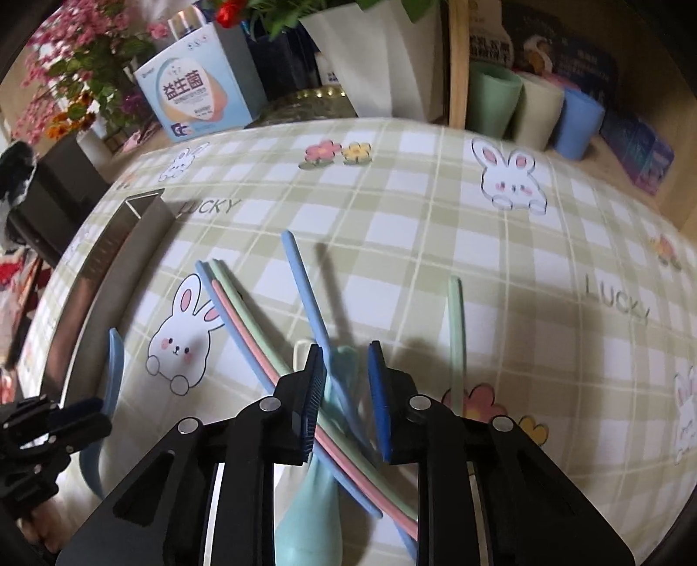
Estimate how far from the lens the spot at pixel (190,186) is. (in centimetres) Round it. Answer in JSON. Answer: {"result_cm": 29}
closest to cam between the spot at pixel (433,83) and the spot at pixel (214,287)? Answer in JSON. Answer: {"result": "spot at pixel (214,287)"}
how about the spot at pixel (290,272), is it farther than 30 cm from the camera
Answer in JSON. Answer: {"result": false}
